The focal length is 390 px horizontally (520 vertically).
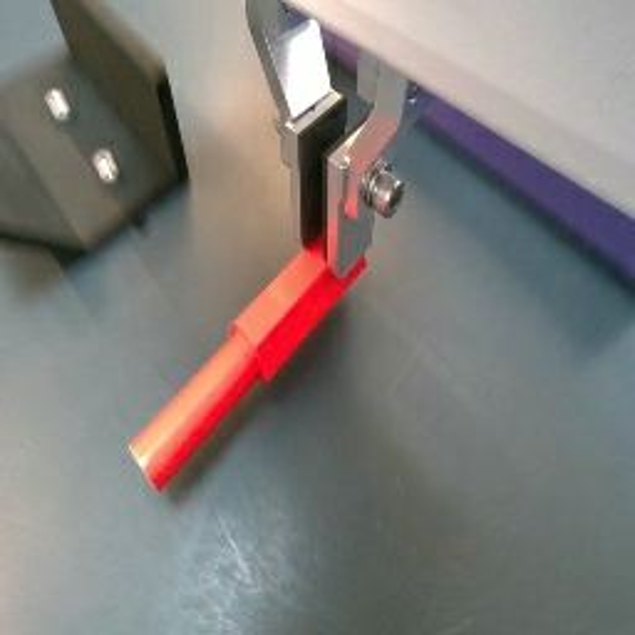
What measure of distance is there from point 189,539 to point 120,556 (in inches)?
0.92

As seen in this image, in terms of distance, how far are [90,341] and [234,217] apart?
0.078 metres

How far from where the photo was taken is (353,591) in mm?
129

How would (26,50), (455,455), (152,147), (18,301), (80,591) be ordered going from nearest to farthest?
(80,591) → (455,455) → (18,301) → (152,147) → (26,50)

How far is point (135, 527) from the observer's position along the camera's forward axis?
0.135 metres

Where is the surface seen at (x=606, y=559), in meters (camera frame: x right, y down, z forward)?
(0.104, 0.064, 0.135)

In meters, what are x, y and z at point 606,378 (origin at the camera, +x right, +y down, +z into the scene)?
(0.127, 0.020, 0.164)

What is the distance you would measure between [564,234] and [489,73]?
0.166 meters

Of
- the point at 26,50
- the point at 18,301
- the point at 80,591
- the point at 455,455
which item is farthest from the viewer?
the point at 26,50

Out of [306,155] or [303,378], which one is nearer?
[306,155]

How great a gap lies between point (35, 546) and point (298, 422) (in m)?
0.096

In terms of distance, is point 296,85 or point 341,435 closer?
point 296,85

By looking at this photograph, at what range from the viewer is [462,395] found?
159 mm

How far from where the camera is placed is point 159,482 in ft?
0.431

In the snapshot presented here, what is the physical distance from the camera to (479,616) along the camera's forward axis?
127 mm

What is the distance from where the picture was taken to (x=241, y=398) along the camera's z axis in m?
0.155

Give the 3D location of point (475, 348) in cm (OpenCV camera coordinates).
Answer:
(7.2, 1.0, 16.8)

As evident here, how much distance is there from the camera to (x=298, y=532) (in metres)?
0.136

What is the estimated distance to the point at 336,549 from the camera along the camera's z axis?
13.4 centimetres

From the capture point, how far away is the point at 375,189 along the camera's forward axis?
119 millimetres

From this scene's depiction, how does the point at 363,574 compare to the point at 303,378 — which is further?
the point at 303,378

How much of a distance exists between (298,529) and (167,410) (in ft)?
0.185

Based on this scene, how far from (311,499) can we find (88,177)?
0.161 m
